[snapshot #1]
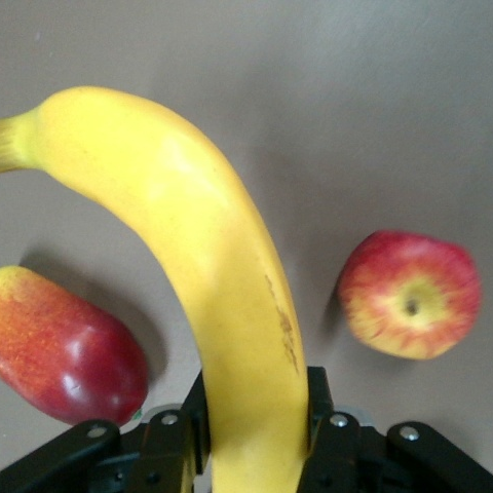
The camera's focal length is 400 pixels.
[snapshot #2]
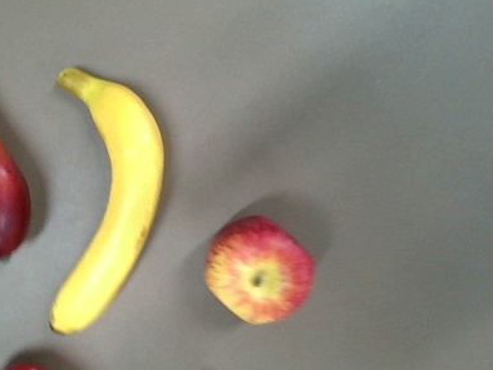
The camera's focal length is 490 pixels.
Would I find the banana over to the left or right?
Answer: Left
